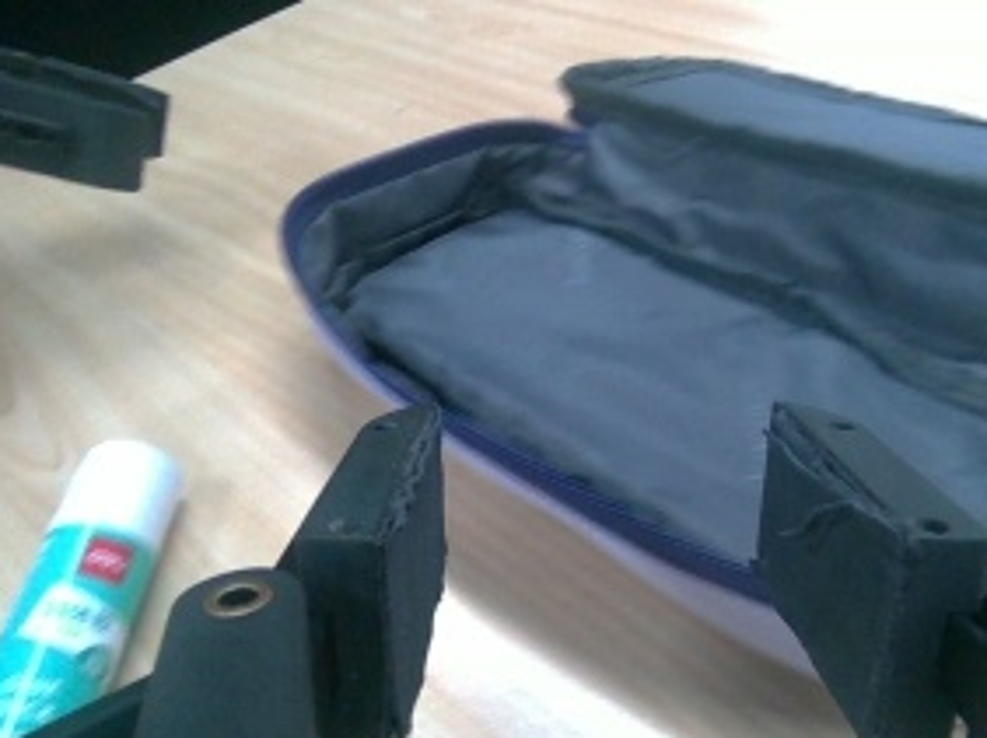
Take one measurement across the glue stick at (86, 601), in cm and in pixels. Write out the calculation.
Actual size ≈ 2.4 cm
Edges: (30, 575), (132, 622)
Size in the image = √((132 − 30)² + (622 − 575)²) = 112 px
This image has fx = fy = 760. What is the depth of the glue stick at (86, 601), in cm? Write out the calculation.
Depth = focal length × actual size / size in the image = 760 × 2.4 / 112 = 16.3 cm
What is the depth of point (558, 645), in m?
0.171
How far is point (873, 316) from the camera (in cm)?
21.5
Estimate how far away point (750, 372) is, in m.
0.210
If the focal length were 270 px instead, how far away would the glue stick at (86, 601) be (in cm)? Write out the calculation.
Depth = focal length × actual size / size in the image = 270 × 2.4 / 112 = 5.8 cm
